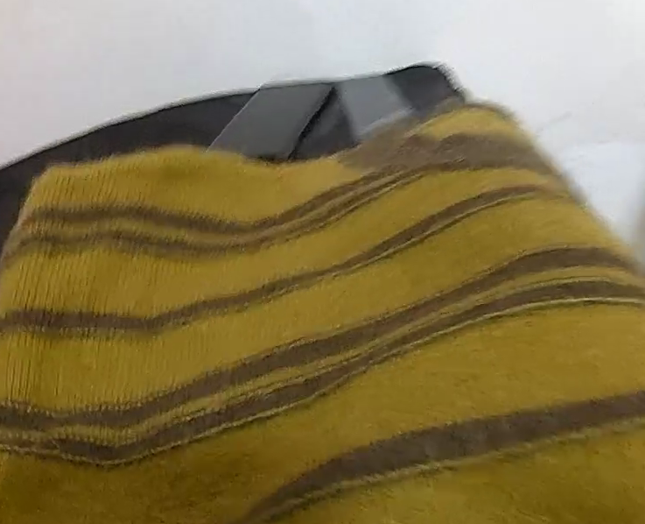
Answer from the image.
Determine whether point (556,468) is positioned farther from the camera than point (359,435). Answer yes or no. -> No
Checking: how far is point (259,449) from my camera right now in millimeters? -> 150 millimetres
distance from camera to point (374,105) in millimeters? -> 461 millimetres
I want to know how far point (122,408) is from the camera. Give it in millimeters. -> 170 millimetres
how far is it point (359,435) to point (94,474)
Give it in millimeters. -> 88 millimetres
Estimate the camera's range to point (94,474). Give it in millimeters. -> 154 millimetres
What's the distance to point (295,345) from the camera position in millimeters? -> 176 millimetres
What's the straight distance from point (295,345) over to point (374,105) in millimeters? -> 334 millimetres
